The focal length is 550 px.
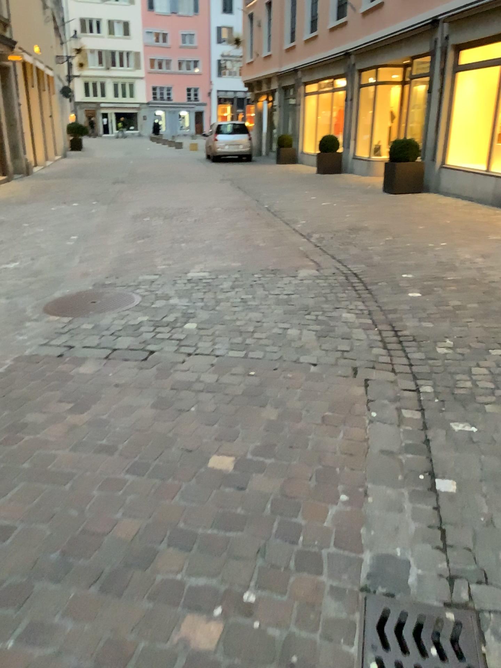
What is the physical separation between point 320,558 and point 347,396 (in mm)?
1171

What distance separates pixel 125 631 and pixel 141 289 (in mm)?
3385

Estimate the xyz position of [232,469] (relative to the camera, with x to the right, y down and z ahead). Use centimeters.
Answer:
(-7, 56, 219)

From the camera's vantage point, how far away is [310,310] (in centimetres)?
418

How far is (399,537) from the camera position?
6.12ft

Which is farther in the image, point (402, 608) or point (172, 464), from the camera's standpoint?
point (172, 464)

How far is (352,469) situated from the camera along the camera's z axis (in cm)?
222

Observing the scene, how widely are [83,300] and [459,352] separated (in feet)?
9.15

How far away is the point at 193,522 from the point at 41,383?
1.42m

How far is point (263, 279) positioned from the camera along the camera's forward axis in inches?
196

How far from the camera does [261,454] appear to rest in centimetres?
230

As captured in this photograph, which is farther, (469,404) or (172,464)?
(469,404)

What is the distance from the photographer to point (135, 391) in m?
2.83

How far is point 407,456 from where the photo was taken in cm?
232

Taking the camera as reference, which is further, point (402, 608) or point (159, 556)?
point (159, 556)

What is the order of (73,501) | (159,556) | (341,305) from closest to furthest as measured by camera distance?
1. (159,556)
2. (73,501)
3. (341,305)

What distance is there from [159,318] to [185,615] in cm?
261

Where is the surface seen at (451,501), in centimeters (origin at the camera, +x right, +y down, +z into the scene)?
(74, 64, 205)

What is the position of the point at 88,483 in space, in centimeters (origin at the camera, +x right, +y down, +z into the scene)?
(-61, 59, 209)

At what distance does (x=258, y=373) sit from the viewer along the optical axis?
307 cm

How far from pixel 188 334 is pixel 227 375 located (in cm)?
71

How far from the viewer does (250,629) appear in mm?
1500

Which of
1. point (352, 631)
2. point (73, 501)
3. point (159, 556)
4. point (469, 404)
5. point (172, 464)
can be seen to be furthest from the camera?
point (469, 404)
